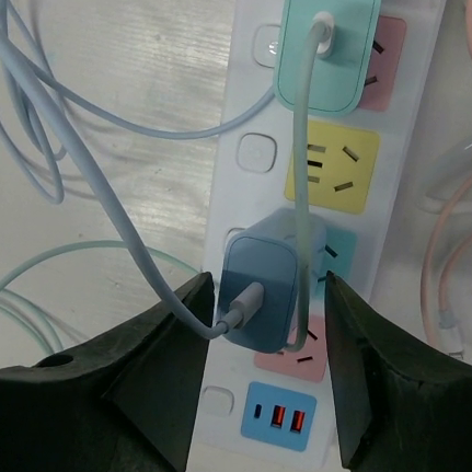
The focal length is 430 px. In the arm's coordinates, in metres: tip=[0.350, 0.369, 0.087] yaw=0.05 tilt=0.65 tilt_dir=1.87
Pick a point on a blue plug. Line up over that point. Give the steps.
Blue plug: at (260, 253)
Going straight down, the gripper lands at: (267, 285)
Error right in the image ≈ 0.000 m
Error up in the image ≈ 0.014 m
Image right, in the arm's axes = (cos(yaw), sin(yaw)) = (cos(0.05), sin(0.05)) = (0.999, 0.050)
Image up, in the arm's axes = (-sin(yaw), cos(yaw)) = (-0.050, 0.999)
Move = error right * image right + error up * image up = 0.000 * (0.999, 0.050) + 0.014 * (-0.050, 0.999) = (-0.001, 0.014) m
Target = tip + move = (0.350, 0.369) + (-0.001, 0.014) = (0.349, 0.383) m
Distance to move = sqrt((-0.001)^2 + 0.014^2) = 0.014 m
Lined up already (within 0.02 m)? 0.014 < 0.02, so yes
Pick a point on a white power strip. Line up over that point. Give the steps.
White power strip: at (253, 160)
Going straight down, the gripper lands at: (267, 285)
Error right in the image ≈ -0.015 m
Error up in the image ≈ 0.040 m
Image right, in the arm's axes = (cos(yaw), sin(yaw)) = (cos(0.05), sin(0.05)) = (0.999, 0.050)
Image up, in the arm's axes = (-sin(yaw), cos(yaw)) = (-0.050, 0.999)
Move = error right * image right + error up * image up = -0.015 * (0.999, 0.050) + 0.040 * (-0.050, 0.999) = (-0.017, 0.039) m
Target = tip + move = (0.350, 0.369) + (-0.017, 0.039) = (0.333, 0.408) m
Distance to move = sqrt((-0.017)^2 + 0.039^2) = 0.043 m
Lined up already (within 0.02 m)? 0.043 >= 0.02, so no
